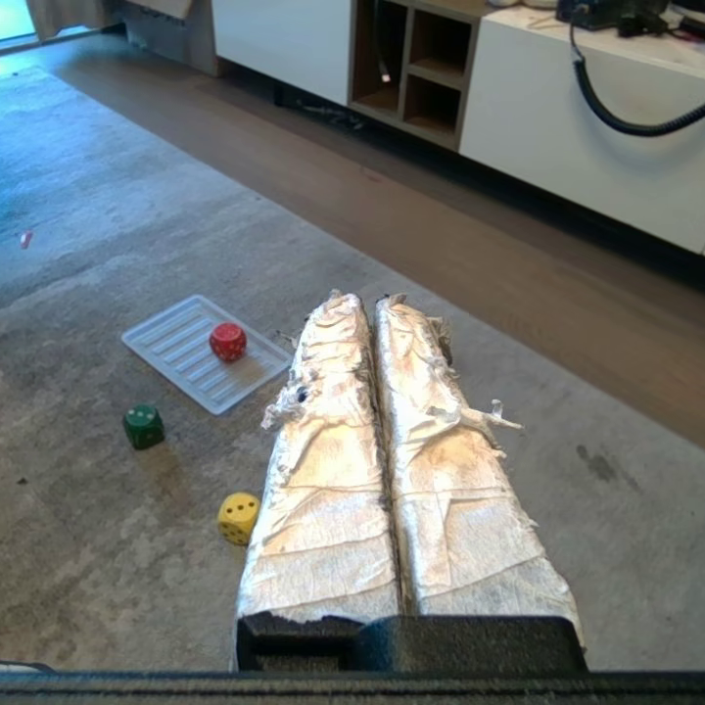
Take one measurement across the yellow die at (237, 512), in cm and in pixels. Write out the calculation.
Actual size ~ 6.5 cm
Edge pixels: (228, 540), (245, 493)
Size in the image = sqrt((245 - 228)**2 + (540 - 493)**2) = 50 px
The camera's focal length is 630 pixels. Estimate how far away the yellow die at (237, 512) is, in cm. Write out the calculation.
Distance = focal length * actual size / size in the image = 630 * 6.5 / 50 = 81.9 cm
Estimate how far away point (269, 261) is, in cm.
133.8
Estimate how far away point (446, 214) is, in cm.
151.3
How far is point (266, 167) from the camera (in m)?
1.662
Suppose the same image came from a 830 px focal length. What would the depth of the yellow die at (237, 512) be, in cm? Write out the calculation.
Distance = focal length * actual size / size in the image = 830 * 6.5 / 50 = 107.9 cm
